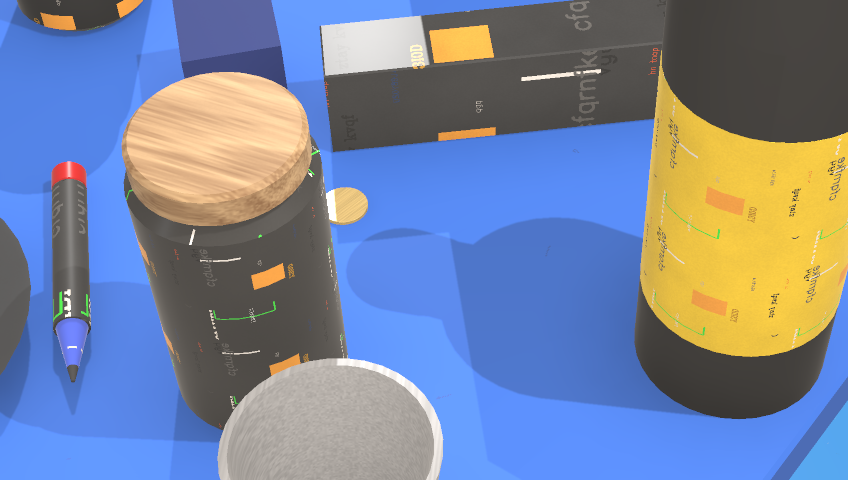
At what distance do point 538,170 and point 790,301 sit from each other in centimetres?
17.4

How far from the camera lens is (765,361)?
552mm

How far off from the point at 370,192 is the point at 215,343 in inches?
6.09

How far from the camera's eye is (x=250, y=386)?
554 millimetres

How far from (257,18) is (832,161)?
0.992 feet

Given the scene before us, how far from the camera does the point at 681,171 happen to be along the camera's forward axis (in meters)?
0.501

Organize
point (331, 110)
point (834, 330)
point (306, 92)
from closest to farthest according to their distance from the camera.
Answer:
point (834, 330) → point (331, 110) → point (306, 92)

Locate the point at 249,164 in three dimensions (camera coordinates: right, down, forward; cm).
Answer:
(-5.8, -2.5, 49.2)

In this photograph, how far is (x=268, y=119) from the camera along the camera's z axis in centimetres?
50.6

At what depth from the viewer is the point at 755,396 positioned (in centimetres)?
56.9

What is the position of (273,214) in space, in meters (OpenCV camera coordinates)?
(-0.050, -0.009, 0.499)

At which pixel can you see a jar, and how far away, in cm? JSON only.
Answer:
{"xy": [233, 234], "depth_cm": 49.6}

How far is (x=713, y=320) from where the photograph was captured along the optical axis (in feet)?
1.771

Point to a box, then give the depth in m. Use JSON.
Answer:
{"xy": [491, 71], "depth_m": 0.660}

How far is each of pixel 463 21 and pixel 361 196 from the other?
9.2cm

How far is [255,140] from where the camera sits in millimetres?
500

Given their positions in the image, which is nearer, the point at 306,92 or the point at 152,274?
the point at 152,274

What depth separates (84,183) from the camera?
2.191 ft
